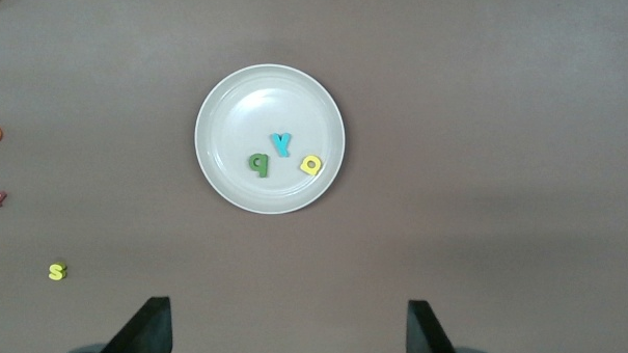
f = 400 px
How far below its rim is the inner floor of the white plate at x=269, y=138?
0.7 inches.

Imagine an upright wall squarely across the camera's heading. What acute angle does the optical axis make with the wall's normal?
79 deg.

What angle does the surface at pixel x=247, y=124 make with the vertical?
88 deg.

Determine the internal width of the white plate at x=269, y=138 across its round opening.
7.4 inches.

